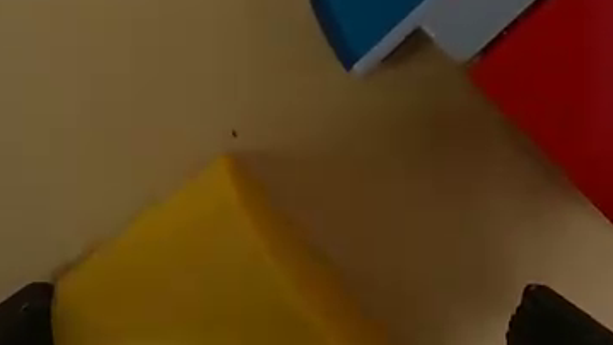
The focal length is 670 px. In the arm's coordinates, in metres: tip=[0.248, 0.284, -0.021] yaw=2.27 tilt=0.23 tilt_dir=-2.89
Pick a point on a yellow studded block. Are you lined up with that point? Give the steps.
Yellow studded block: pixel (216, 321)
Spot straight below the gripper: (286, 321)
Error right in the picture ≈ -0.009 m
Error up in the picture ≈ 0.008 m
Picture right, in the arm's axes = (cos(yaw), sin(yaw)) = (cos(2.27), sin(2.27)) = (-0.644, 0.765)
Picture up, in the arm's axes = (-sin(yaw), cos(yaw)) = (-0.765, -0.644)
Move = error right · picture right + error up · picture up = -0.009 · (-0.644, 0.765) + 0.008 · (-0.765, -0.644) = (0.000, -0.012) m
Goal = tip + move = (0.248, 0.284) + (0.000, -0.012) = (0.248, 0.272) m
Length of the move = √(0.000² + (-0.012)²) = 0.012 m
Lined up (within 0.02 m)? 0.012 < 0.02, so yes
